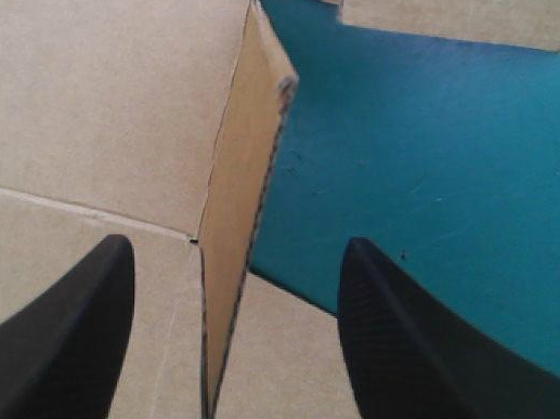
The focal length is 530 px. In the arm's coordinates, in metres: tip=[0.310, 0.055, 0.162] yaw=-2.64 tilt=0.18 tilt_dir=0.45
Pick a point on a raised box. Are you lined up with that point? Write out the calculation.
Raised box: pixel (49, 94)
Spot straight below the gripper: (273, 146)
Gap right in the picture ≈ -0.084 m
Gap up in the picture ≈ 0.016 m
Picture right, in the arm's axes = (cos(yaw), sin(yaw)) = (cos(-2.64), sin(-2.64)) = (-0.877, -0.481)
Picture up, in the arm's axes = (-sin(yaw), cos(yaw)) = (0.481, -0.877)
Move = gap right · picture right + gap up · picture up = -0.084 · (-0.877, -0.481) + 0.016 · (0.481, -0.877) = (0.081, 0.026) m
New position = tip + move = (0.310, 0.055) + (0.081, 0.026) = (0.391, 0.081) m
Distance to move = √(0.081² + 0.026²) = 0.085 m
Lined up (within 0.02 m)? 0.085 ≥ 0.02, so no
